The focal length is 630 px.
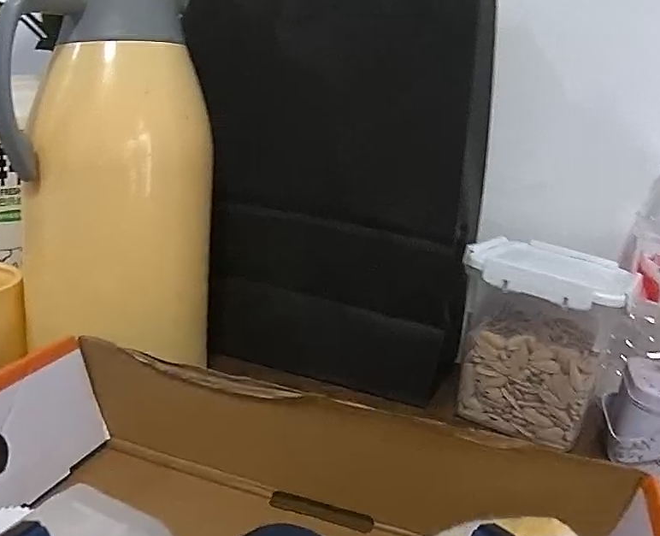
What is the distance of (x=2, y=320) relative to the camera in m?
0.419

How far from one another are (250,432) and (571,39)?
0.411m

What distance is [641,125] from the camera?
48.4cm

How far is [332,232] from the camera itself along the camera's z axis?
0.482 meters

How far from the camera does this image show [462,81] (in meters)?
0.417

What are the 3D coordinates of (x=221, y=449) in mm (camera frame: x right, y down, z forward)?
(-60, 100, 340)

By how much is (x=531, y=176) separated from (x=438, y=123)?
13.9 cm

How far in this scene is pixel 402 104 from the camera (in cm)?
44.3

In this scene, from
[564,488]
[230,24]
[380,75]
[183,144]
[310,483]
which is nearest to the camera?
[564,488]

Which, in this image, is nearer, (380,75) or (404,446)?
(404,446)

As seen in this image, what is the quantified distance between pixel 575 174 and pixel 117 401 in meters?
0.404

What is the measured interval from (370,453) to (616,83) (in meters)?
0.378

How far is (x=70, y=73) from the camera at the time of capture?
37.8cm

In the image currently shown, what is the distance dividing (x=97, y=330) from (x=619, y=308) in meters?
0.344

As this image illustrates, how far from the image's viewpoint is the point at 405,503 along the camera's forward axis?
313mm

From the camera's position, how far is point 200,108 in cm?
42.5

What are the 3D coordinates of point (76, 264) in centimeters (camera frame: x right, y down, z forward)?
(-16.5, -0.6, 39.6)

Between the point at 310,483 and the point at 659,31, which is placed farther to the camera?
the point at 659,31

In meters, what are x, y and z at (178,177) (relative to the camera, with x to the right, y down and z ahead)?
(-0.098, -0.061, 0.410)

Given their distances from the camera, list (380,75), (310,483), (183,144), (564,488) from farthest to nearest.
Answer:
1. (380,75)
2. (183,144)
3. (310,483)
4. (564,488)

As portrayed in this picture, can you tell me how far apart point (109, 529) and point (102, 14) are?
318 millimetres

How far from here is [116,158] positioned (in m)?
0.385

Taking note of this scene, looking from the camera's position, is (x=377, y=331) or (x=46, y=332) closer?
(x=46, y=332)
